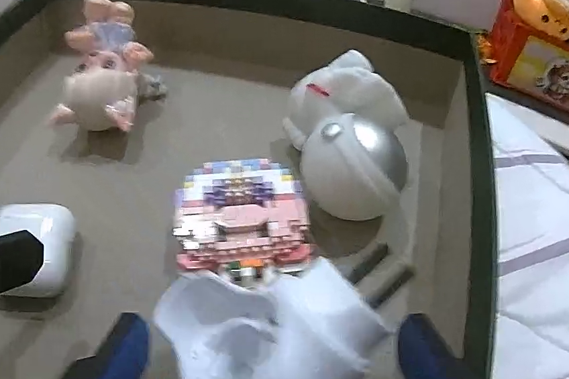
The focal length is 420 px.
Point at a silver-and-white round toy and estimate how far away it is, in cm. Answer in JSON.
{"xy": [356, 164], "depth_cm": 15.2}
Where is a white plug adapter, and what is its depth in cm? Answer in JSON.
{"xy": [272, 359], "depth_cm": 9.6}
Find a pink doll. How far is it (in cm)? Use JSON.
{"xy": [101, 84], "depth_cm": 18.6}
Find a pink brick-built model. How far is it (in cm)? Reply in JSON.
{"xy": [242, 218], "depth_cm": 15.4}
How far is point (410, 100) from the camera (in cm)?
22.4
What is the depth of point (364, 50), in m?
0.22
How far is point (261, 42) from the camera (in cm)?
23.0
